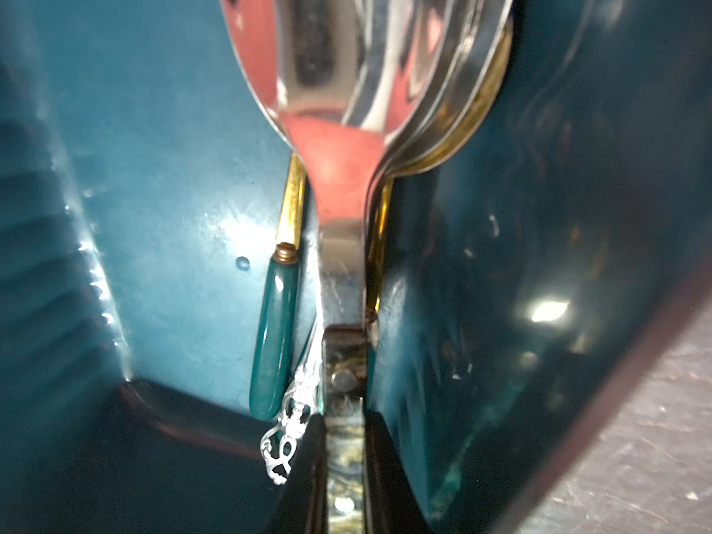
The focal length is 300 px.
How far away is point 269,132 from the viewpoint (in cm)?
9.0

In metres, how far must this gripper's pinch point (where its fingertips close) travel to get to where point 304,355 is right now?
0.037

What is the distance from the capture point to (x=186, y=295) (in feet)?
0.410

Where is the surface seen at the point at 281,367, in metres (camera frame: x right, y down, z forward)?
(-0.031, 0.039, 0.124)

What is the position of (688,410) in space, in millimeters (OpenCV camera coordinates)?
(133, 54, 126)

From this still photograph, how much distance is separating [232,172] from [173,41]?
36mm

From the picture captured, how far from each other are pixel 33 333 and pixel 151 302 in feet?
0.123

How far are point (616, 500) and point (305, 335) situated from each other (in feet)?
0.584

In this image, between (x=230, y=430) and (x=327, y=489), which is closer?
(x=327, y=489)

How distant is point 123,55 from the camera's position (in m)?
0.085

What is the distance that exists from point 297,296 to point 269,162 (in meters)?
0.047

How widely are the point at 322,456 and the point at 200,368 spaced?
0.316 ft

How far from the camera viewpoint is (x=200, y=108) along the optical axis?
8.9cm

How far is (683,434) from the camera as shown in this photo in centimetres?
13.3

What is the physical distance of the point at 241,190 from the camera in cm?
10.0

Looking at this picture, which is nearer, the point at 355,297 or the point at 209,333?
the point at 355,297

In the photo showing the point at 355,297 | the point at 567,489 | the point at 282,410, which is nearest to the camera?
the point at 355,297

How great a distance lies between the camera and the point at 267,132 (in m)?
0.090

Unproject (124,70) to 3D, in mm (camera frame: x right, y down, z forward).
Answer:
(-70, -56, 87)

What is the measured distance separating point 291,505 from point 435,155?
80 mm

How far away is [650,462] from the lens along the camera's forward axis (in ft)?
0.470

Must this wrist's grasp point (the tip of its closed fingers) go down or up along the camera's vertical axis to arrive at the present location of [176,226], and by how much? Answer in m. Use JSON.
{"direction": "up", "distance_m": 0.063}

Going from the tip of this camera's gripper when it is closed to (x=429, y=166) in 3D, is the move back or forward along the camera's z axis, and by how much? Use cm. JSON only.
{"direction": "back", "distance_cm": 2.1}

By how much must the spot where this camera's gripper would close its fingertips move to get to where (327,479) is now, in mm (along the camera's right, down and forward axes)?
(-4, 4, -15)

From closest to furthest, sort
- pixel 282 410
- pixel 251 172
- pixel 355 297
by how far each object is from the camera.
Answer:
pixel 355 297 < pixel 251 172 < pixel 282 410

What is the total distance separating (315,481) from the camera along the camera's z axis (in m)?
0.070

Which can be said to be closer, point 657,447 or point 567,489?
point 657,447
